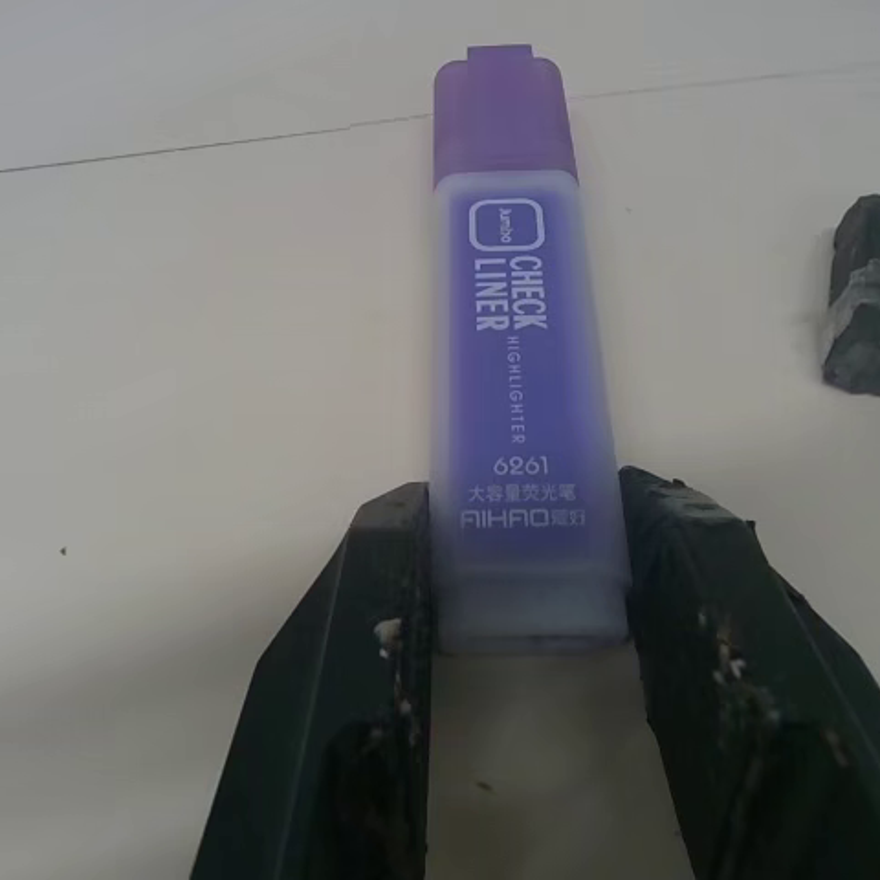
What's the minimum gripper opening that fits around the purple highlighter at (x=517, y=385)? About 0.9 in
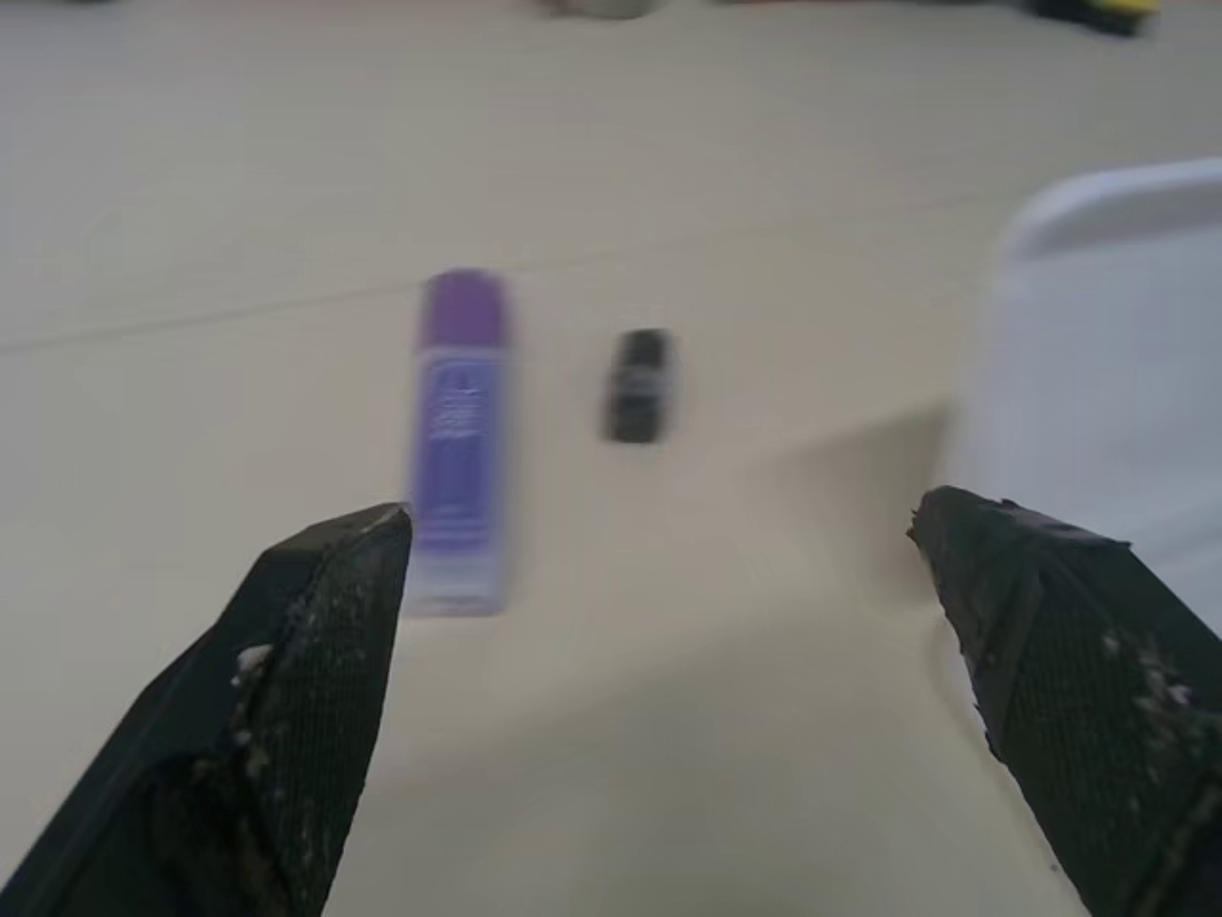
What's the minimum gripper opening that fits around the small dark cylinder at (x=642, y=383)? About 0.7 in
